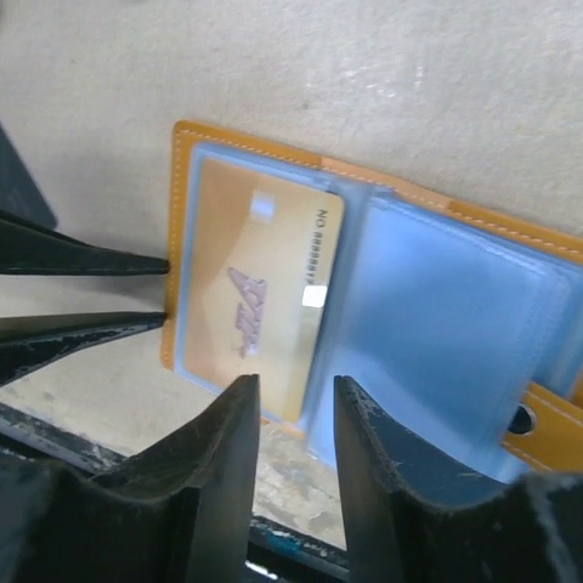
(1) Give the lateral move that would center the gripper on the blue sleeves at 457,316. Report lengths in centimetres. Just the number. Positive means left.
Solution: -4.4
(2) Distance of the blue sleeves at 457,316 from the lens? Report lengths in centimetres. Just the number.
Solution: 14.2
